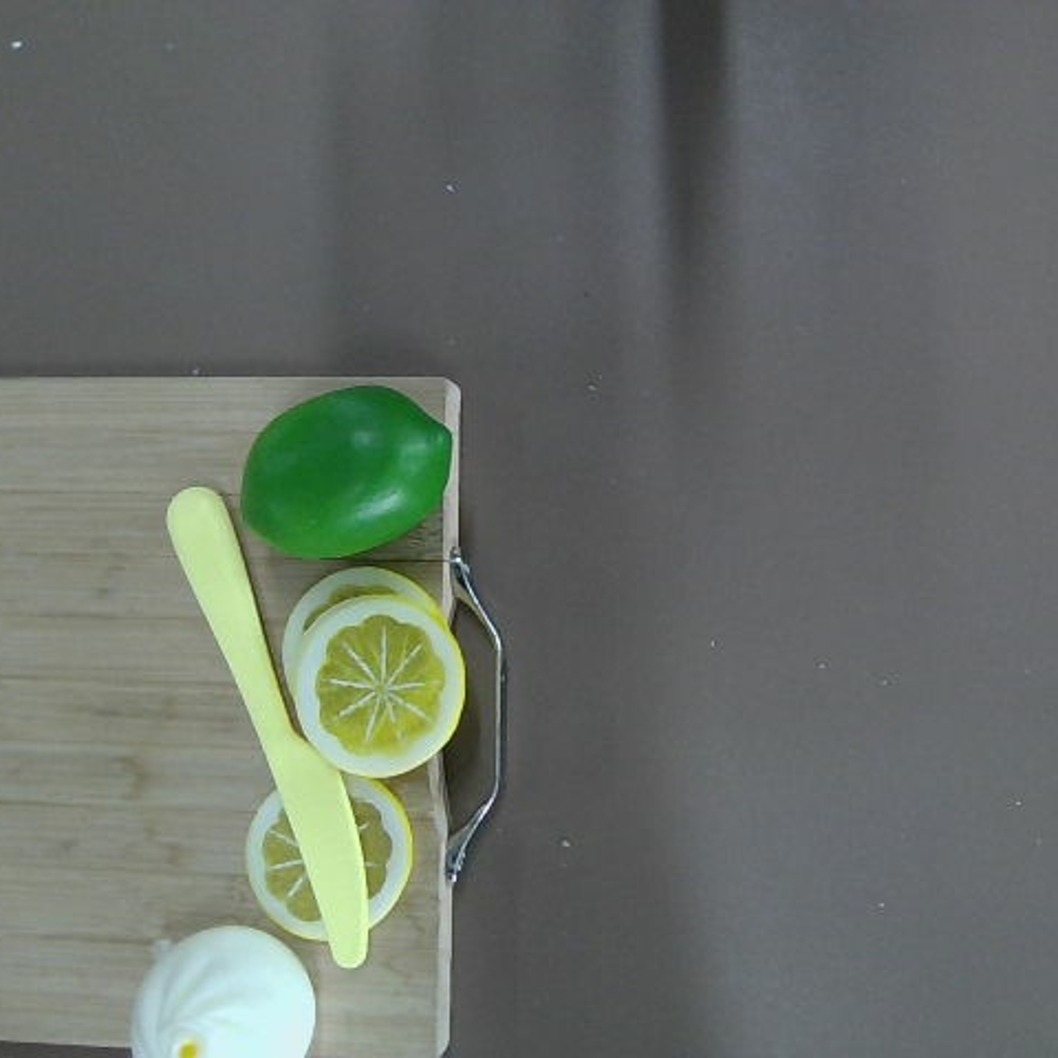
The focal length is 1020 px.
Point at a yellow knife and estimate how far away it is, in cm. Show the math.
Position in the image: (263, 706)
Opposite edges: (190, 487), (367, 943)
Size in the image = √((367 − 190)² + (943 − 487)²) = 489 px
True size ≈ 16.8 cm
Depth = focal length × true size / size in the image = 1020 × 16.8 / 489 = 35.0 cm
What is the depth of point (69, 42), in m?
0.390
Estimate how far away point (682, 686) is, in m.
0.363
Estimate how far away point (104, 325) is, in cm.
38.4
